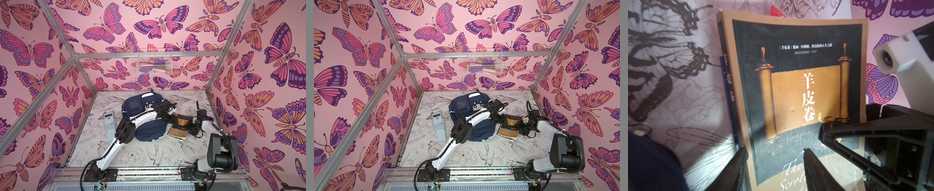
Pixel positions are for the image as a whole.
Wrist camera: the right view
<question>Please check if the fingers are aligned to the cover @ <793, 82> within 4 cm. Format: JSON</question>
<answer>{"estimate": false}</answer>
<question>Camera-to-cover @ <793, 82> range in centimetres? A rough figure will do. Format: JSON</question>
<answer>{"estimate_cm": 10}</answer>
